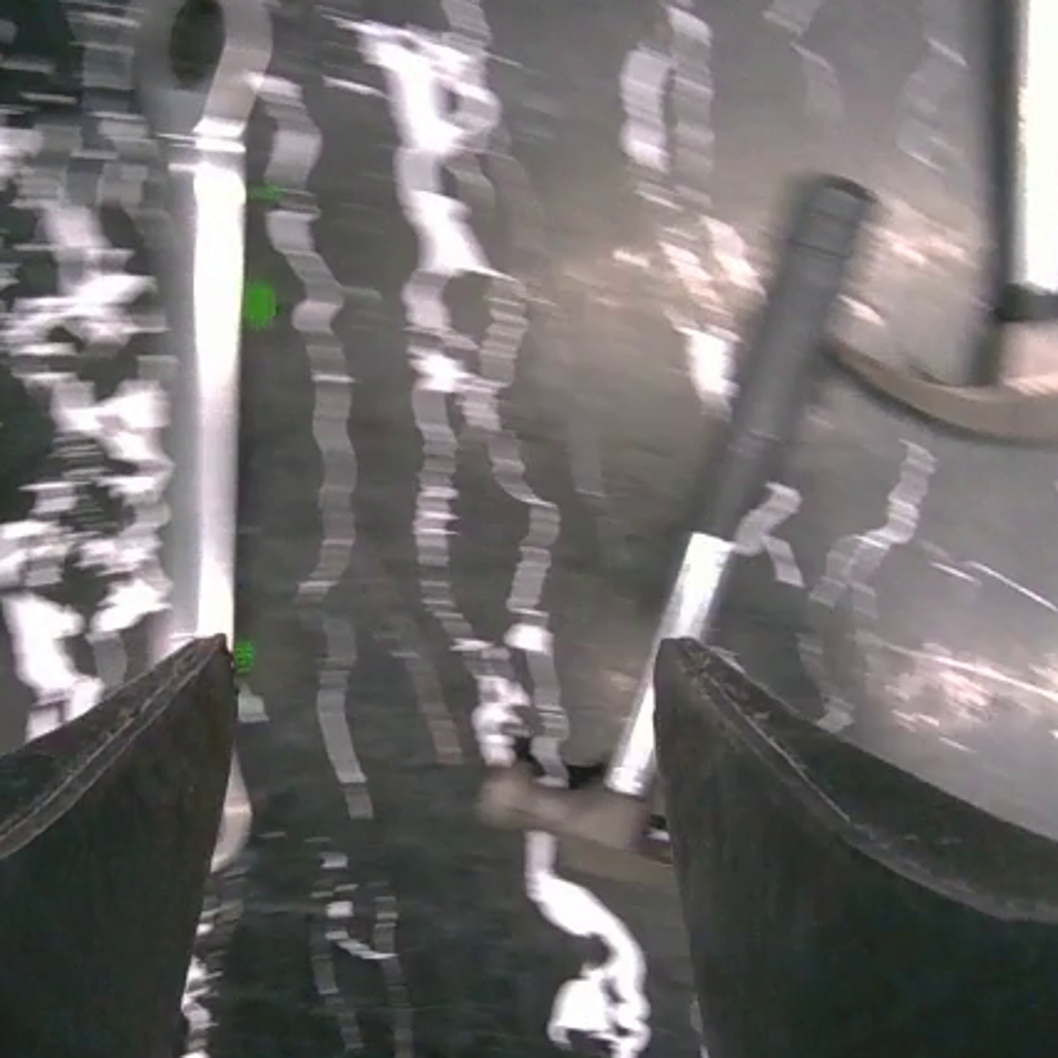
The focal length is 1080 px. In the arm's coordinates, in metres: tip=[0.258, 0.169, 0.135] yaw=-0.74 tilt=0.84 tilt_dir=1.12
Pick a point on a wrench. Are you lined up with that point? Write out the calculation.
Wrench: at (199, 90)
Going straight down, the gripper lands at: (565, 559)
Offset right in the picture ≈ -0.090 m
Offset up in the picture ≈ 0.117 m
Picture right, in the arm's axes = (cos(yaw), sin(yaw)) = (cos(-0.74), sin(-0.74)) = (0.738, -0.674)
Picture up, in the arm's axes = (-sin(yaw), cos(yaw)) = (0.674, 0.738)
Move = offset right × picture right + offset up × picture up = -0.090 × (0.738, -0.674) + 0.117 × (0.674, 0.738) = (0.012, 0.147) m
New position = tip + move = (0.258, 0.169) + (0.012, 0.147) = (0.270, 0.316) m
Distance to move = √(0.012² + 0.147²) = 0.147 m
Lined up (within 0.02 m)? 0.147 ≥ 0.02, so no
